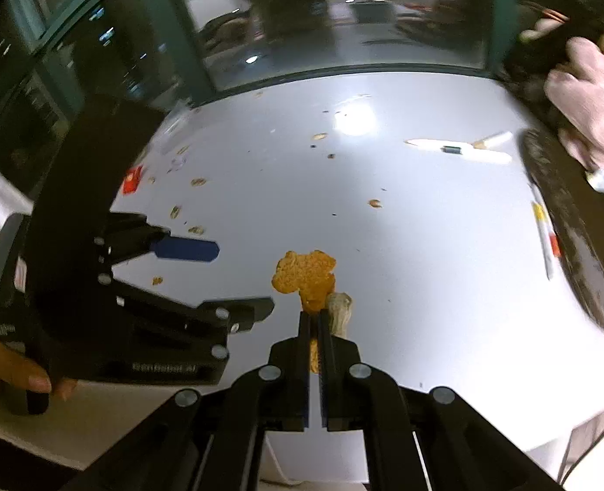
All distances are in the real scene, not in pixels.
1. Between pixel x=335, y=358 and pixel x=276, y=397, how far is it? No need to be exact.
About 26 mm
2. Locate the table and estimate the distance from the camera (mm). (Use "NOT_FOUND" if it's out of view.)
x=402, y=273, 284 mm
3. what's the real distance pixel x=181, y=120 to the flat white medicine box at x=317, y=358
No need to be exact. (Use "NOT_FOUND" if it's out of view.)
NOT_FOUND
